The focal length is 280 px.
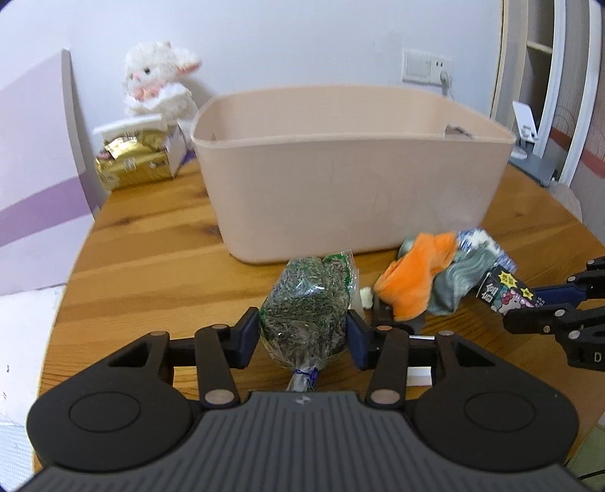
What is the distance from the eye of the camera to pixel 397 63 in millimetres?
572

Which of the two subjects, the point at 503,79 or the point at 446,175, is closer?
the point at 446,175

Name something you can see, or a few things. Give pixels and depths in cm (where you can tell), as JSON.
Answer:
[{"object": "purple-white board", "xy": [33, 170]}, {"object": "plush lamb", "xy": [156, 81], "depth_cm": 38.7}, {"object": "beige tub", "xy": [351, 167], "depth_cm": 18.0}, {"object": "gold tissue pack", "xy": [132, 167], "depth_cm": 36.3}, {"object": "wooden table", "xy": [151, 265], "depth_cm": 25.5}]

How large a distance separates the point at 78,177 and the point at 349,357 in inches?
24.23

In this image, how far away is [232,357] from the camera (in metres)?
0.097

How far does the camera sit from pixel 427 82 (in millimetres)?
619

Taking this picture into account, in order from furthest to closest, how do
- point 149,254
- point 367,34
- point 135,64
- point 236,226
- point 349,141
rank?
point 367,34
point 135,64
point 149,254
point 236,226
point 349,141

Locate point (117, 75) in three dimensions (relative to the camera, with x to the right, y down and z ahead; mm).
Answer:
(-387, -363, 413)

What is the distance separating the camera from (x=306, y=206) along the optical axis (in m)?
0.200

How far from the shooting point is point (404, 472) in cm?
3.6

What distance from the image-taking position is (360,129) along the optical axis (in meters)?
0.358

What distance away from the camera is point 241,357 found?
9.8cm

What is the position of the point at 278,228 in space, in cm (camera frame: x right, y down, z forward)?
(-1.8, -1.5, 21.4)

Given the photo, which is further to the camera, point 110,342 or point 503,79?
point 503,79

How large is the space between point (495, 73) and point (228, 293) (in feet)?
3.325

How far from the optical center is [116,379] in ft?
0.188

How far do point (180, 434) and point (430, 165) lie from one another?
21.0 cm

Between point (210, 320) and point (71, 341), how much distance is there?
0.143 m
